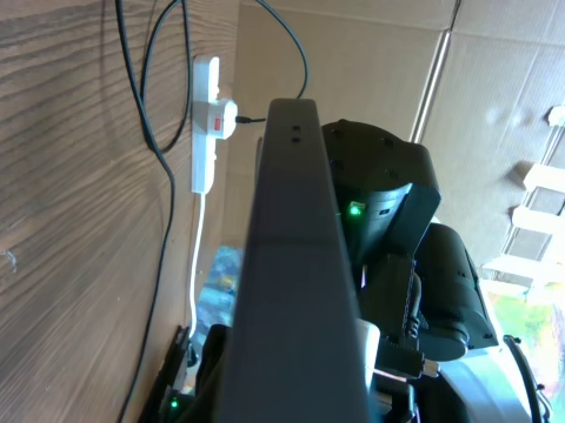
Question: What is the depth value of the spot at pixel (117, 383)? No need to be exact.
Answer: Roughly 39 cm.

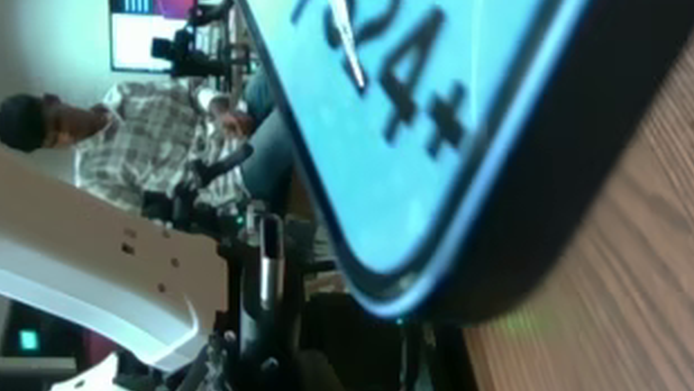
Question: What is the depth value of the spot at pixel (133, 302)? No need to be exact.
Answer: Roughly 37 cm.

